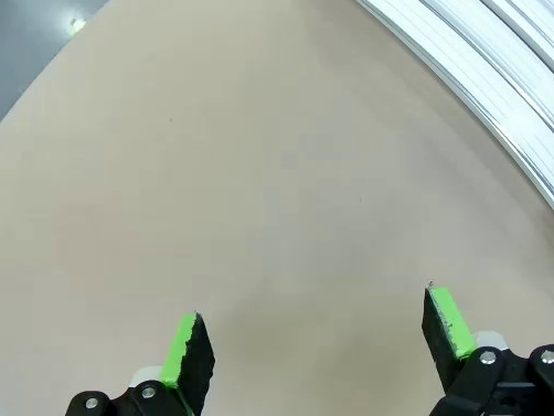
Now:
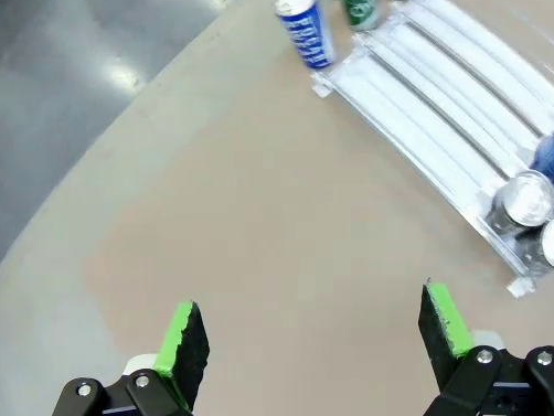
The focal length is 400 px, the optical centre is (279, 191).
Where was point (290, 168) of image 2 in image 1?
[216, 89]
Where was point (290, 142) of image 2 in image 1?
[219, 45]
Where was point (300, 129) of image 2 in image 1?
[239, 22]
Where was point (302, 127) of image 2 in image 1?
[243, 19]
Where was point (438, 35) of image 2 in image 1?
out of view
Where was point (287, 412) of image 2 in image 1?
out of view
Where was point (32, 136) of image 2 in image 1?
out of view
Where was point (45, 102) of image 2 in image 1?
out of view
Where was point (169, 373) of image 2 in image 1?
on the gripper
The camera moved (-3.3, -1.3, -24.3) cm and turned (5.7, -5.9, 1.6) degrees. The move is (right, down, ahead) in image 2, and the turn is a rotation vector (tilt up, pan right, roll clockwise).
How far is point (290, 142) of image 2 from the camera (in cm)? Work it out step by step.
Match in image 1: (219, 45)
Lens distortion: too large to triangulate
Depth by eye ≈ 53.4 cm
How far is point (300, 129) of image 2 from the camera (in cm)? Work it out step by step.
Match in image 1: (239, 22)
Lens distortion: too large to triangulate
Depth by eye ≈ 53.3 cm
